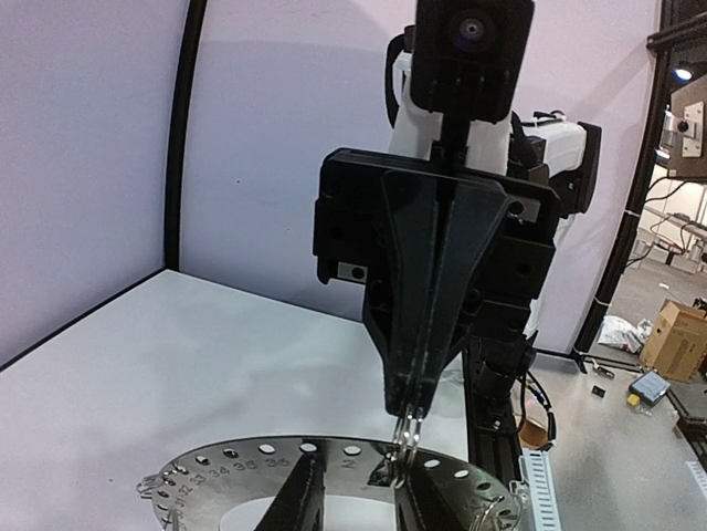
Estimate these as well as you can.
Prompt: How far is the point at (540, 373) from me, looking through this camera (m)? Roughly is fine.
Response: 0.69

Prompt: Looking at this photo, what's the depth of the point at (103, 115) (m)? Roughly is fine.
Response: 0.57

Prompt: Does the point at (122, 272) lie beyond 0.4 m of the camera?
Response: Yes

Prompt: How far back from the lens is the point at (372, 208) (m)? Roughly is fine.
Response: 0.14

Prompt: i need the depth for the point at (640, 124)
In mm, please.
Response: 570

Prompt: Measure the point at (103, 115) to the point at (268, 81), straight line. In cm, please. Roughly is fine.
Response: 35

